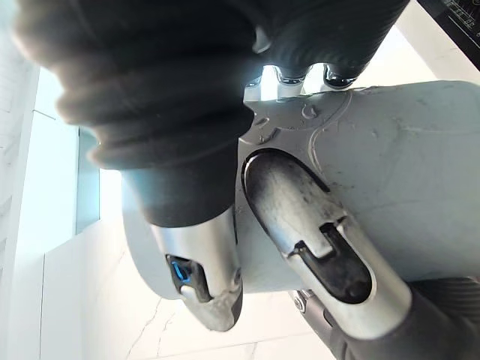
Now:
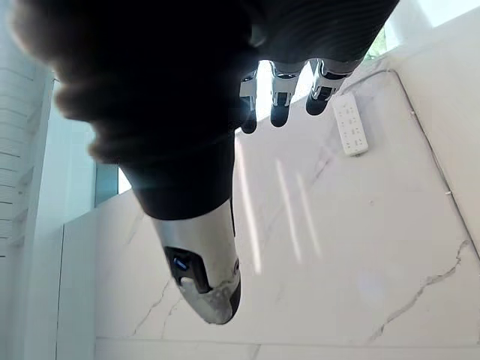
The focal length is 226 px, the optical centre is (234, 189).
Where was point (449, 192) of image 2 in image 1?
hidden
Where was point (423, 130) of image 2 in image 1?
hidden
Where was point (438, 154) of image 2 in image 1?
hidden
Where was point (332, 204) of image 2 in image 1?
hidden
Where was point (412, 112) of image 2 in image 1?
hidden
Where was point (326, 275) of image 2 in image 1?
hidden
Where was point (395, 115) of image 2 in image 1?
hidden
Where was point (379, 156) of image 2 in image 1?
hidden
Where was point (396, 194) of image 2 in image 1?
hidden
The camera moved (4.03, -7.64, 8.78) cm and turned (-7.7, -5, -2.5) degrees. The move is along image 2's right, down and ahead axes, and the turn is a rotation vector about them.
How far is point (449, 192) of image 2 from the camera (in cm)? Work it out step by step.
Match in image 1: hidden, so can't triangulate
Depth ≈ 45.8 cm
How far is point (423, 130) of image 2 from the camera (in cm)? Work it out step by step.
Match in image 1: hidden, so can't triangulate
Depth ≈ 50.0 cm
